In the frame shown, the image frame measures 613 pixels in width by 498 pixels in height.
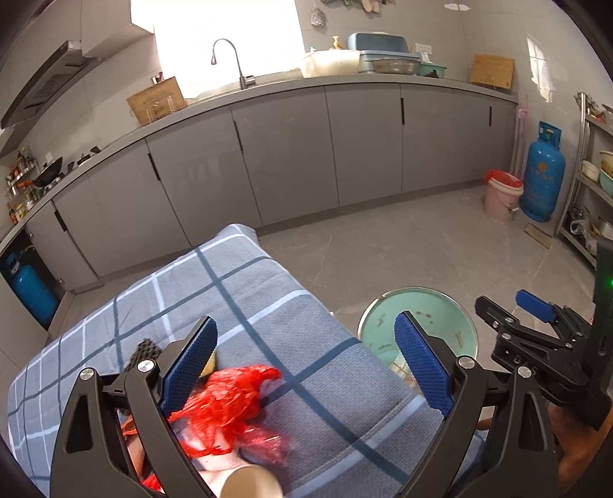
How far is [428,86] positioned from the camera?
0.897m

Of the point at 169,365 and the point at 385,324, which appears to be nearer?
the point at 169,365

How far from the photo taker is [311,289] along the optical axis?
0.971 m

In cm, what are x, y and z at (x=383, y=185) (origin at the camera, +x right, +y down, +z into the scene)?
(44.4, -37.0, 123.6)

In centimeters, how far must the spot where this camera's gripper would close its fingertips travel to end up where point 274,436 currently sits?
12.3

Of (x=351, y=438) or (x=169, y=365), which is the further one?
(x=351, y=438)

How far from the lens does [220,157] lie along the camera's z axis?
3.166 feet

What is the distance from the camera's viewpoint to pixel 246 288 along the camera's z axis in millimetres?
340

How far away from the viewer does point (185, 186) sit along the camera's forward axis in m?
1.004

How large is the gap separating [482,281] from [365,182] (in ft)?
2.555

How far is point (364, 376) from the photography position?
21.4cm

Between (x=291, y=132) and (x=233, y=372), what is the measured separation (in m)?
1.009

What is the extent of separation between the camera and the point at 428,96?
3.064 ft

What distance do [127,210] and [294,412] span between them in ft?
4.149

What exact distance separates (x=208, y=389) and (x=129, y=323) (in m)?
0.253

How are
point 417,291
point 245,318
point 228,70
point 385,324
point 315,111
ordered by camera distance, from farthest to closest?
point 228,70, point 315,111, point 385,324, point 417,291, point 245,318

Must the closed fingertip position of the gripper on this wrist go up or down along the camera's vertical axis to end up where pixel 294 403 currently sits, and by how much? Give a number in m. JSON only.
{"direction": "down", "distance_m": 0.119}

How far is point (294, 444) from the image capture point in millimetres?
168

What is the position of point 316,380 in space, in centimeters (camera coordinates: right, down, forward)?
(1.3, 13.5, 22.0)

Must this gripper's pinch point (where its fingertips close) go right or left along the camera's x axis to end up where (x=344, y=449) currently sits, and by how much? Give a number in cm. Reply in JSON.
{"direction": "right", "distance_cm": 3.7}

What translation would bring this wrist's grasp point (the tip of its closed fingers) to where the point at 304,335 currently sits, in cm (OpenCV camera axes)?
(0.1, 6.4, 13.5)

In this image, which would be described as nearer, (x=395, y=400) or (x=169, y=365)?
(x=169, y=365)

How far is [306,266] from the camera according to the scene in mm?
1078

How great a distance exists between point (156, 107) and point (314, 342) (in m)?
1.542

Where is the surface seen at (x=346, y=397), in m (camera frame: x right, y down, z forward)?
(0.042, 0.144, 0.200)

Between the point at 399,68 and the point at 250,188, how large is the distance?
1042 millimetres

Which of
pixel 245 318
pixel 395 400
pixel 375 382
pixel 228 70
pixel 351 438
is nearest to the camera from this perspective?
pixel 351 438
